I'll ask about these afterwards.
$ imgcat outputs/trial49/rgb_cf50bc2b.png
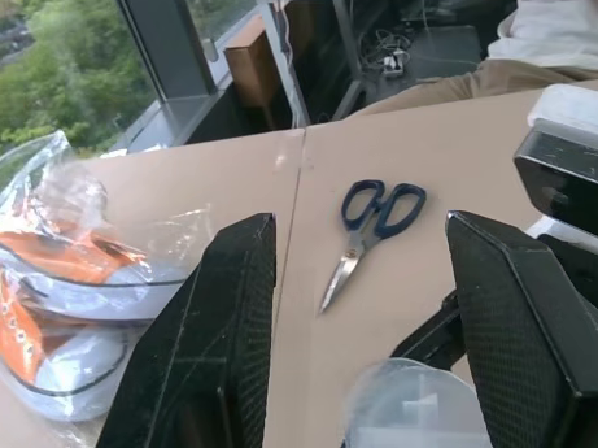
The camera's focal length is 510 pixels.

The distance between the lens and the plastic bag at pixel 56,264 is 0.405 metres.
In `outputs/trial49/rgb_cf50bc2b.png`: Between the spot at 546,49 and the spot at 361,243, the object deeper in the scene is the spot at 546,49.
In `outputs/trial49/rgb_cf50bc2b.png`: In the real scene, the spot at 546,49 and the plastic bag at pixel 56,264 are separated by 0.879 metres, point to point.
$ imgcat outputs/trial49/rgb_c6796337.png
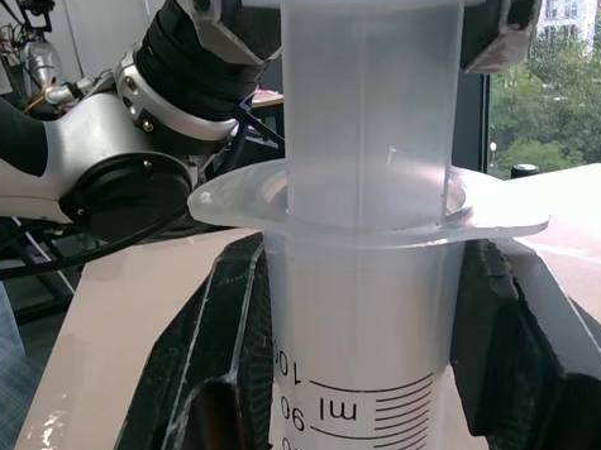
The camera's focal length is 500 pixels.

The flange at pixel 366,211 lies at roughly 0.074 metres from the camera.
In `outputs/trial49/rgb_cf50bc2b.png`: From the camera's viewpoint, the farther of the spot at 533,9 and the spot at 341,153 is the spot at 533,9.
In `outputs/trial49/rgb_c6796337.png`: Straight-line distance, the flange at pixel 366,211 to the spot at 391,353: 0.024 metres.
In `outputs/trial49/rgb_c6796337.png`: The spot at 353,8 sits 0.064 metres from the camera.
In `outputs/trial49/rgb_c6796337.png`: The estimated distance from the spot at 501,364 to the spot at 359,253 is 0.025 metres.
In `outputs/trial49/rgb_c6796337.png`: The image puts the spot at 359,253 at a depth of 0.073 metres.
